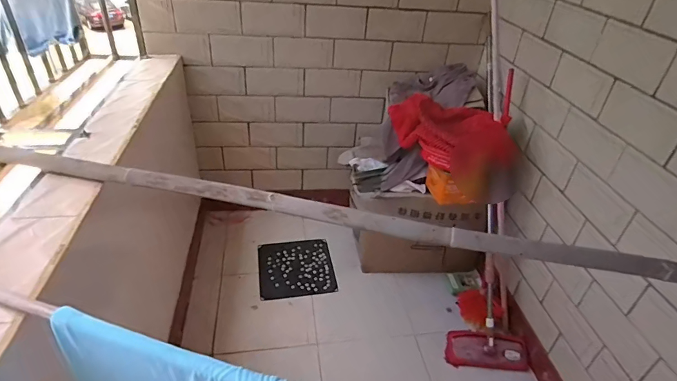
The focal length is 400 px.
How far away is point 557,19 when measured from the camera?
1.336 metres

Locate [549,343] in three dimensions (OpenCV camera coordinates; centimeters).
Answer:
(71.1, 51.6, 135.7)

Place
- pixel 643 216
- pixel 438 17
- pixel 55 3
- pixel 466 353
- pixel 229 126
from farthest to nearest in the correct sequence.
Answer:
pixel 229 126 > pixel 438 17 > pixel 466 353 > pixel 55 3 > pixel 643 216

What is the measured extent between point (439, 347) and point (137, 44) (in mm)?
1687

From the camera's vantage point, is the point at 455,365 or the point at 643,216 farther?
the point at 455,365

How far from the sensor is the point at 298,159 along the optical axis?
201.6 cm

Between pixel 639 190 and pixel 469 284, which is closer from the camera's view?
pixel 639 190

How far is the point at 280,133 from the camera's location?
1.945 metres

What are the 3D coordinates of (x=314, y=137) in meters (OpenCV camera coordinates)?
(-0.114, -0.255, 1.952)

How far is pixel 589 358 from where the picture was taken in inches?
47.31

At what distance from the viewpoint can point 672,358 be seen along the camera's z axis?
3.113 ft

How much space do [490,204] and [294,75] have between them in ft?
3.262

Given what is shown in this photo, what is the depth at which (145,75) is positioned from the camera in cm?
155.1

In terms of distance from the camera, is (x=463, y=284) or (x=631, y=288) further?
(x=463, y=284)

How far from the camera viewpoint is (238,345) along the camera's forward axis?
1541mm

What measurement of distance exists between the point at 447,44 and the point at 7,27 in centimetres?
157.8

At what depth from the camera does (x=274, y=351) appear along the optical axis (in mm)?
1539

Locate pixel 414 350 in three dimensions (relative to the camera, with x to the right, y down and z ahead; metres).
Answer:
(0.291, 0.614, 1.550)

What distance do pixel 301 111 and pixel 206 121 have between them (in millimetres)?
437

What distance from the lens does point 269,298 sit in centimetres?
173.0

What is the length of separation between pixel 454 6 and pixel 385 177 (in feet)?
2.579

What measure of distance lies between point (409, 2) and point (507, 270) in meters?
1.227

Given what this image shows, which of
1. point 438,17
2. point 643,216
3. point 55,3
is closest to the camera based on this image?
point 643,216
